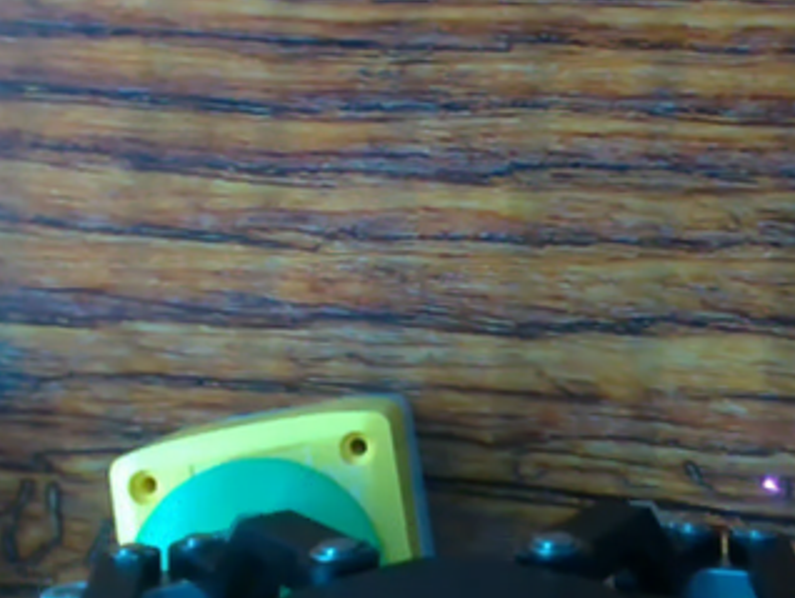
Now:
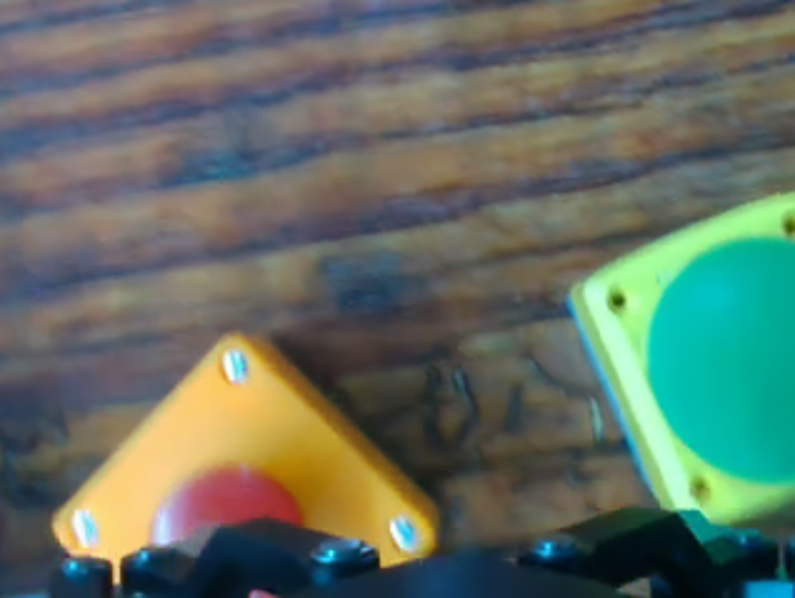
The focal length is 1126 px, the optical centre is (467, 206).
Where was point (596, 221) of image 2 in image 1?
[240, 362]
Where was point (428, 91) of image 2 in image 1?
[99, 183]
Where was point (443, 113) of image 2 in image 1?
[108, 211]
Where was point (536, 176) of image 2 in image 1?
[188, 301]
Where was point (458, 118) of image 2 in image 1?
[122, 220]
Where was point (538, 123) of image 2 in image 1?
[205, 245]
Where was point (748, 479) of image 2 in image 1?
out of view
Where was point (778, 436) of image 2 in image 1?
out of view
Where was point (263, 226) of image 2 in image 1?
out of view
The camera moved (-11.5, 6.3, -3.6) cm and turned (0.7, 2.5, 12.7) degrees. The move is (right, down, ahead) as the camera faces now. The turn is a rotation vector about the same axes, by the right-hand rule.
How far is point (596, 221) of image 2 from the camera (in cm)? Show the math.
Match in image 1: (240, 362)
Lens distortion: small
Corrected for the turn = (240, 362) rotated by (-0.7, -2.5, -12.7) degrees = (230, 430)
Shift in x = 230 − 596 = -366 px
Pixels from centre = 230 − 467 = -237 px
Depth = (focal length × move right − pixels from centre × move ahead) ÷ shift = (1126 × (-11.5) − (-237) × (-3.6)) ÷ (-366) = (-12949 − 853.2) ÷ (-366) = -13802.2 ÷ (-366) = 37.7 cm
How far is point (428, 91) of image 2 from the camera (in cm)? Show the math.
Match in image 1: (99, 183)
Lens distortion: small
Corrected for the turn = (99, 183) rotated by (-0.7, -2.5, -12.7) degrees = (50, 285)
Shift in x = 50 − 428 = -378 px
Pixels from centre = 50 − 467 = -417 px
Depth = (focal length × move right − pixels from centre × move ahead) ÷ shift = (1126 × (-11.5) − (-417) × (-3.6)) ÷ (-378) = (-12949 − 1501.2) ÷ (-378) = -14450.2 ÷ (-378) = 38.2 cm
